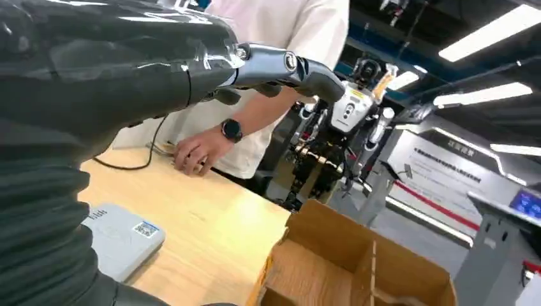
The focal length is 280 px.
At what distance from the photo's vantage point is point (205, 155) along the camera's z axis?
633mm

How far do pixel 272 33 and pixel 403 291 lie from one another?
66.0 centimetres

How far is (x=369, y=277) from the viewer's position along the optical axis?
28.1 centimetres

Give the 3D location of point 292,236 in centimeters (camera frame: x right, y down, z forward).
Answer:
(2.9, 10.2, 34.8)

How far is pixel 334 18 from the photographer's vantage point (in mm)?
700

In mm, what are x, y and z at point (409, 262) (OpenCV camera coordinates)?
(167, 128, 329)

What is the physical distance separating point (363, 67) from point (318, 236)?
2060mm

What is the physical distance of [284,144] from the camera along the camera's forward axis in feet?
4.559

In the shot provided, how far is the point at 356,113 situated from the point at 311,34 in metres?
1.403

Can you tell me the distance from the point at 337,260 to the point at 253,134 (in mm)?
505

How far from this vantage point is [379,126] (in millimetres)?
2026

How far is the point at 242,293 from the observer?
0.332m

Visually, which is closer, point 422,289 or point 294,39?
point 422,289

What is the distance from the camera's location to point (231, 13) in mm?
766

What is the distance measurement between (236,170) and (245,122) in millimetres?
183

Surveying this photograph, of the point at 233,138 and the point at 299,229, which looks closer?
the point at 299,229

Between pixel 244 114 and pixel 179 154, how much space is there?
0.615ft

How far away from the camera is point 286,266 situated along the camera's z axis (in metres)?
0.312

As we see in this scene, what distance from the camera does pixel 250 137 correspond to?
2.593ft

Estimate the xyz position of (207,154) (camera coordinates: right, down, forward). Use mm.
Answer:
(-142, -2, 636)
